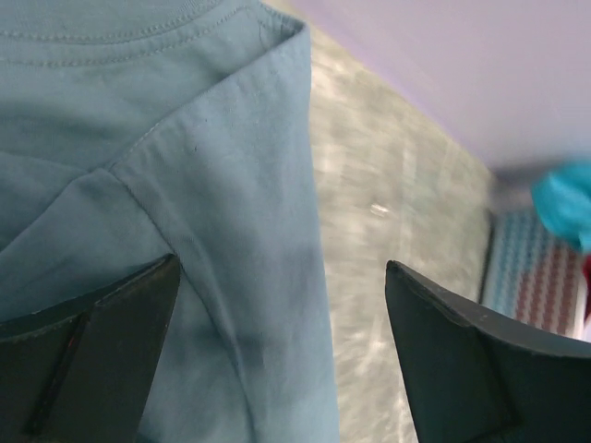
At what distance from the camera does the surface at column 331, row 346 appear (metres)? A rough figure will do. 0.23
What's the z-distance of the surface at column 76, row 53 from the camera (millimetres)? 123
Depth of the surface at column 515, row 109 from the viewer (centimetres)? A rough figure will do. 28
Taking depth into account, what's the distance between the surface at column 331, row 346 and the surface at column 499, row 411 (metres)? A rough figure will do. 0.17
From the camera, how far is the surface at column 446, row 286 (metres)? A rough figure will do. 0.36
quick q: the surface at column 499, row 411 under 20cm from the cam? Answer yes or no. Yes.
